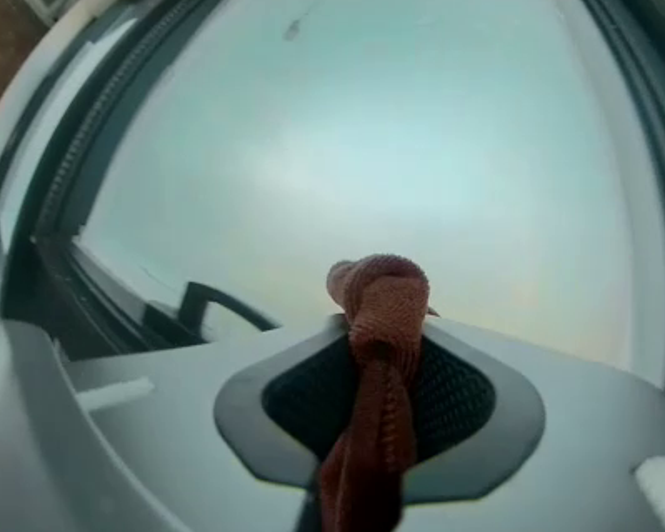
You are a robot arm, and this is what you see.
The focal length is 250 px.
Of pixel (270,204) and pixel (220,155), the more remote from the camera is pixel (220,155).
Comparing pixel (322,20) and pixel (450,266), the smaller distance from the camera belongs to pixel (450,266).
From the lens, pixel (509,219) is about 17.7 centimeters away.
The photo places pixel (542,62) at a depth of 17.0 centimeters.
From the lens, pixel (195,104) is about 34.2 centimeters away.
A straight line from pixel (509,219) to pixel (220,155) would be 33.0 centimeters long.
